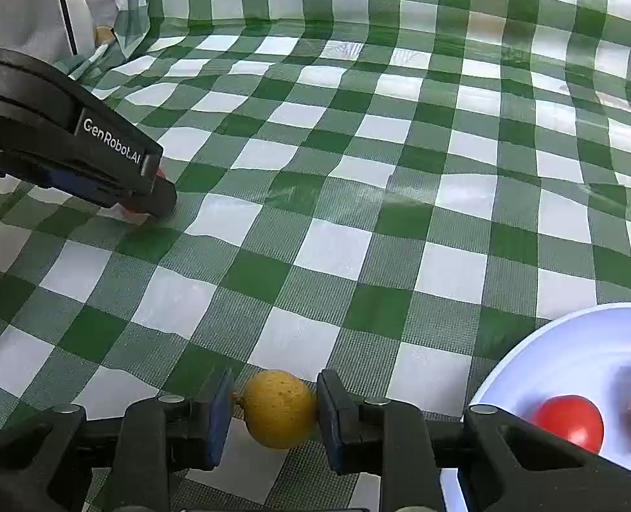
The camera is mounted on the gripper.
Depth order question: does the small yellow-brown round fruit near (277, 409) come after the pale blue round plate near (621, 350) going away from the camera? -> nope
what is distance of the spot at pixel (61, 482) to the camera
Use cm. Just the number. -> 6.4
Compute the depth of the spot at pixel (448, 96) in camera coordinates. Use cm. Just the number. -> 33.8
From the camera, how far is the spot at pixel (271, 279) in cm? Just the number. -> 22.8
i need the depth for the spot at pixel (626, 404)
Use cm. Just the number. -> 17.2
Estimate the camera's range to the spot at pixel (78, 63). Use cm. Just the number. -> 37.7
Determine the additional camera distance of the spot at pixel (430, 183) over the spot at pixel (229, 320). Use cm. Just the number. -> 5.8
